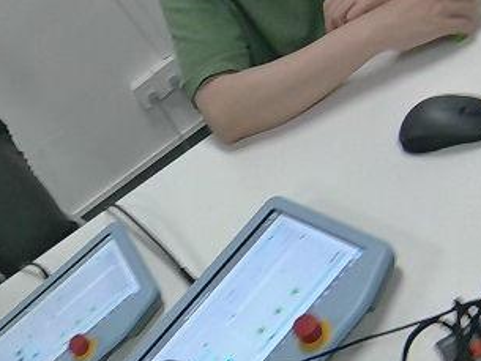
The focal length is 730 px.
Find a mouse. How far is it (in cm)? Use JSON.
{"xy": [439, 122], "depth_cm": 81.8}
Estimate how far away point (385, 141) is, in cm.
89.9
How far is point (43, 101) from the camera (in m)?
2.40
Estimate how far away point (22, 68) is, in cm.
232.2
